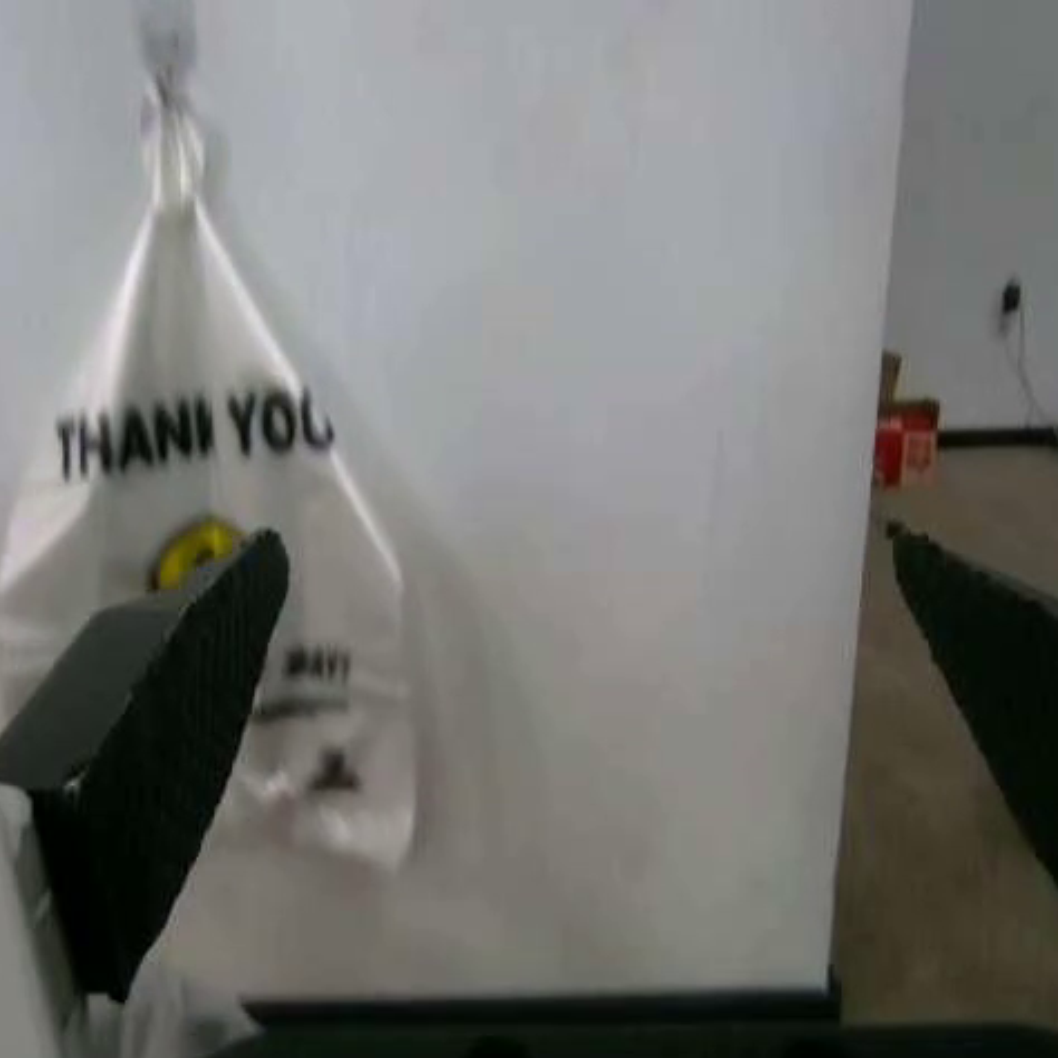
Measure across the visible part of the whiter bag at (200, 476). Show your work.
Actual span ≈ 23.9 cm
Edge pixels: (21, 489), (344, 467)
Span in pixels = √((344 - 21)² + (489 - 467)²) = 324 px
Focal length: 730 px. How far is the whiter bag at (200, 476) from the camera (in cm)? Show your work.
Distance from the camera = focal length · actual span / span in pixels = 730 · 23.9 / 324 = 53.8 cm
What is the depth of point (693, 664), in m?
0.586
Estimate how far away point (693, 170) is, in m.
0.512
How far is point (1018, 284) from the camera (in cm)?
252.0
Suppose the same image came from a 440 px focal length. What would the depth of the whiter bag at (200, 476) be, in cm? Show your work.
Distance from the camera = focal length · actual span / span in pixels = 440 · 23.9 / 324 = 32.5 cm
